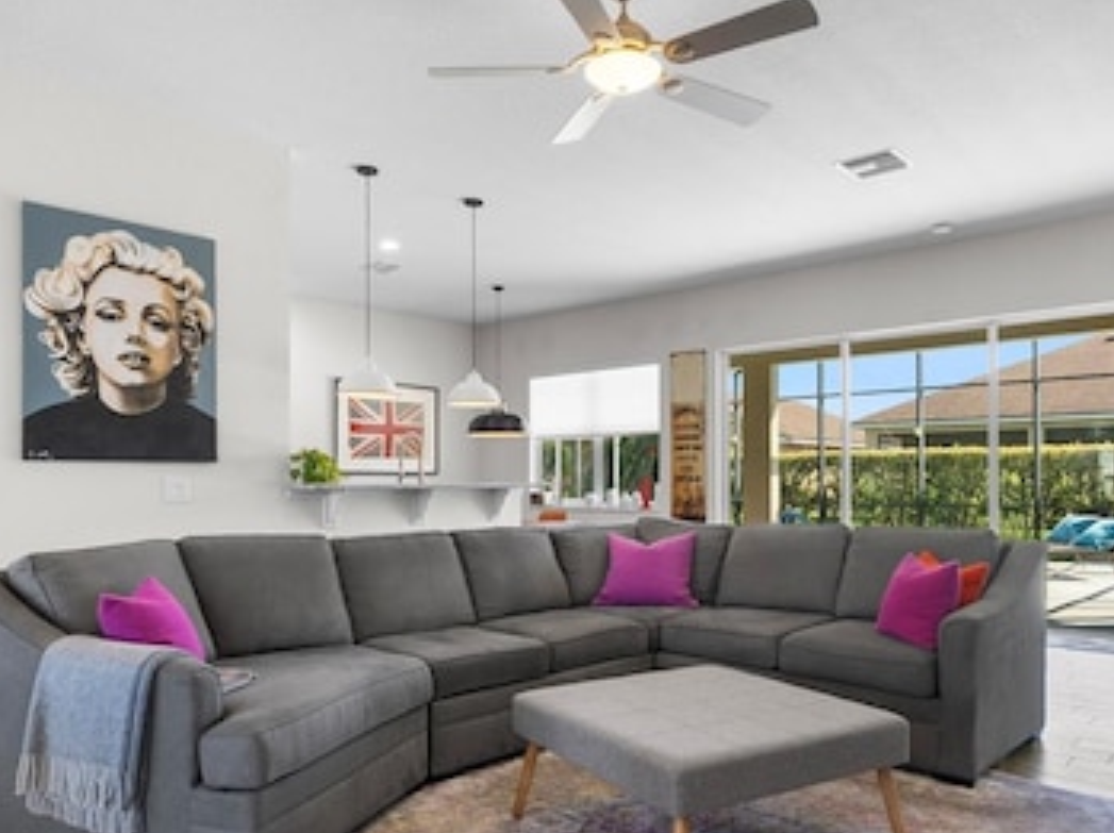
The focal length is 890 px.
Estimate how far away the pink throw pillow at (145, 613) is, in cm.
278.3
